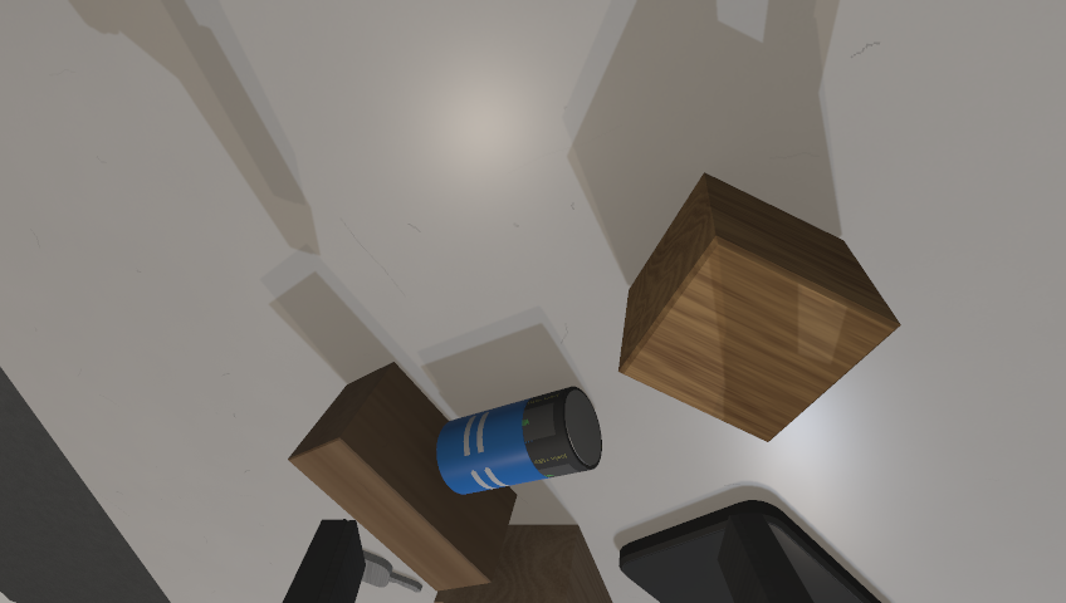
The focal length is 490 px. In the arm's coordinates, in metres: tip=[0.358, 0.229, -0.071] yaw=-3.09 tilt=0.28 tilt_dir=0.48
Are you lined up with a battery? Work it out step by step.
Battery: pixel (521, 442)
Where the gripper would land: (559, 469)
Error right in the image ≈ -0.013 m
Error up in the image ≈ 0.006 m
Image right, in the arm's axes = (cos(yaw), sin(yaw)) = (cos(-3.09), sin(-3.09)) = (-0.999, -0.052)
Image up, in the arm's axes = (-sin(yaw), cos(yaw)) = (0.052, -0.999)
Move = error right × image right + error up × image up = -0.013 × (-0.999, -0.052) + 0.006 × (0.052, -0.999) = (0.013, -0.005) m
New position = tip + move = (0.358, 0.229) + (0.013, -0.005) = (0.371, 0.224) m
Distance to move = √(0.013² + (-0.005)²) = 0.014 m
Lined up (within 0.02 m)? 0.014 < 0.02, so yes
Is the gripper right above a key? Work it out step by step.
Key: pixel (385, 573)
Where the gripper would land: (559, 469)
Error right in the image ≈ -0.091 m
Error up in the image ≈ -0.138 m
Image right, in the arm's axes = (cos(yaw), sin(yaw)) = (cos(-3.09), sin(-3.09)) = (-0.999, -0.052)
Image up, in the arm's axes = (-sin(yaw), cos(yaw)) = (0.052, -0.999)
Move = error right × image right + error up × image up = -0.091 × (-0.999, -0.052) + (-0.138) × (0.052, -0.999) = (0.084, 0.143) m
New position = tip + move = (0.358, 0.229) + (0.084, 0.143) = (0.442, 0.372) m
Distance to move = √(0.084² + 0.143²) = 0.166 m
Lined up (within 0.02 m)? 0.166 ≥ 0.02, so no
